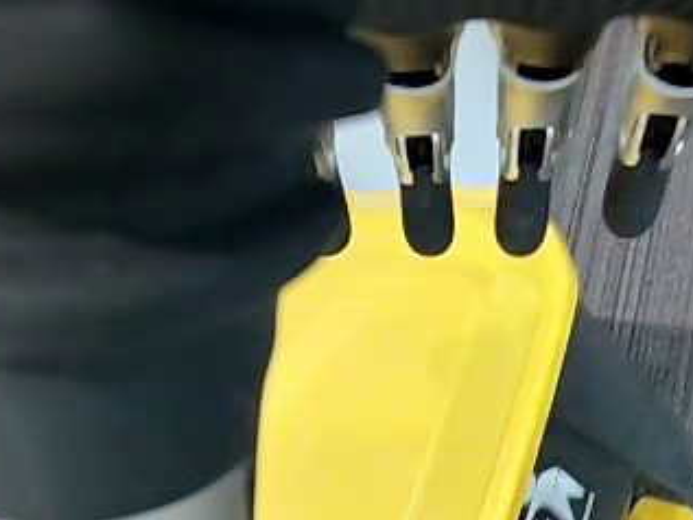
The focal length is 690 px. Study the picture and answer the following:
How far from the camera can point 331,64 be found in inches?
2.66

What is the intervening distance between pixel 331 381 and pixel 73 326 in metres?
0.283

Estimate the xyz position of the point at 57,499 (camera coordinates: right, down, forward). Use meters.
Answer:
(-0.030, 0.025, 0.072)

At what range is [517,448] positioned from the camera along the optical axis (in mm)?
266

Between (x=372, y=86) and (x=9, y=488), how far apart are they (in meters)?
0.056

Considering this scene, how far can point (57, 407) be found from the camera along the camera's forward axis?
67 millimetres

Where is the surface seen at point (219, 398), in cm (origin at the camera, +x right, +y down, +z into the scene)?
(-1.4, 1.5, 7.3)

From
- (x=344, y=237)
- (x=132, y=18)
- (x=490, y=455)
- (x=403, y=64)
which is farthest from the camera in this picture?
(x=490, y=455)

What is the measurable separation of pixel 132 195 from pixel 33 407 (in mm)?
24

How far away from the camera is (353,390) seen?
32.9 cm

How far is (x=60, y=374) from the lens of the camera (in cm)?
6.6

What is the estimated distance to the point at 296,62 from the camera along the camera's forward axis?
6.4cm

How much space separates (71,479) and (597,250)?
0.748 meters

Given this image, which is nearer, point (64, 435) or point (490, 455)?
point (64, 435)

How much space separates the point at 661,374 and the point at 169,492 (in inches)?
26.16

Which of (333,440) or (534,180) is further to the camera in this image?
(333,440)

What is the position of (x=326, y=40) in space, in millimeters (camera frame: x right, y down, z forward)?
(-2, -19, 67)

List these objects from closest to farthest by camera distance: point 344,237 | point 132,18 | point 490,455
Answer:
point 132,18
point 344,237
point 490,455

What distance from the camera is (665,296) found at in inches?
26.87

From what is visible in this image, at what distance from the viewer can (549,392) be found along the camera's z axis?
0.276m

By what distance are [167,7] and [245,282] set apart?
0.024 m

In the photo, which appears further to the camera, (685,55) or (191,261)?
(685,55)

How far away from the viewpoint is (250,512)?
0.082 meters
